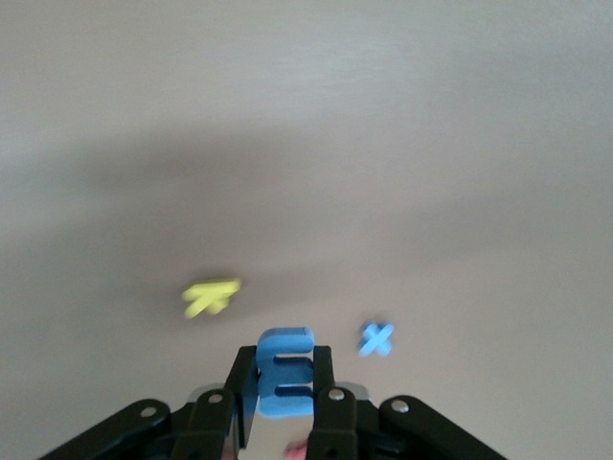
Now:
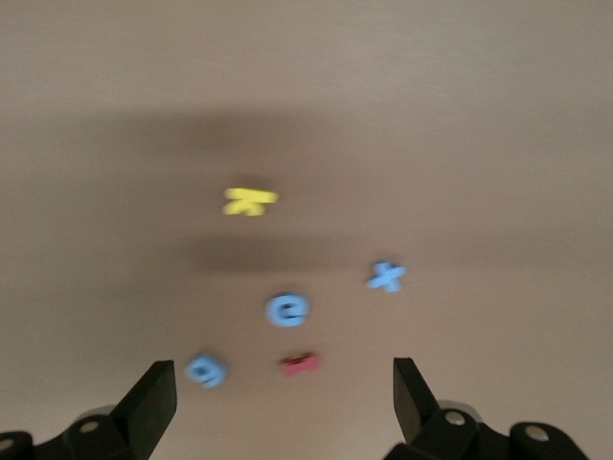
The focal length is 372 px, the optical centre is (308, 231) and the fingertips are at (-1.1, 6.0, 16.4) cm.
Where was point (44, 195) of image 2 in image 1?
out of view
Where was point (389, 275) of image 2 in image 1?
[378, 337]
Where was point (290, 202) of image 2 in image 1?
[255, 286]
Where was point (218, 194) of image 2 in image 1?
[176, 296]
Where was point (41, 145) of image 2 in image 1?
out of view
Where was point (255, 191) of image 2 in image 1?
[214, 284]
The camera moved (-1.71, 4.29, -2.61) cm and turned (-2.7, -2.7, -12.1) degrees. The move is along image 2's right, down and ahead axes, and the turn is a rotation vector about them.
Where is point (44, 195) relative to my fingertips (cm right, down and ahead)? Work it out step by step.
Match in image 1: out of view, so can't triangulate
Depth by eye: about 29.6 cm
Right of the camera: about -21.3 cm
Down from the camera: about -3.0 cm
Offset = (right, down, depth) - fingertips = (-21.3, -3.0, 29.6) - (-1.1, 6.0, 16.4) = (-20.2, -9.0, 13.2) cm
Between the fingers? no
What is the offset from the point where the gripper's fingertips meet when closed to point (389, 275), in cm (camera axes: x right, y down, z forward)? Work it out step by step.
Match in image 1: (378, 337)
Lens distortion: small
Without the rotation = (378, 337) rotated by (2.7, 2.7, 12.1) degrees = (373, 333)
Parallax in y = 333 - 275 = 58 px
Pixels from centre = 333 - 231 = 102 px
Depth = (focal length * move down - pixels from centre * move ahead) / parallax = (372 * 4.29 - 102 * (-2.61)) / 58 = (1595.88 - (-266.22)) / 58 = 1862.1 / 58 = 32.1 cm
Right of the camera = (x - centre x) * depth / focal length = (389 - 308) * 32.1 / 372 = 7.0 cm
Down from the camera = (y - centre y) * depth / focal length = (275 - 231) * 32.1 / 372 = 3.8 cm
Offset = (right, down, depth) - fingertips = (7.0, 3.8, 32.1) - (-1.1, 6.0, 16.4) = (8.1, -2.2, 15.7) cm
Between the fingers? no
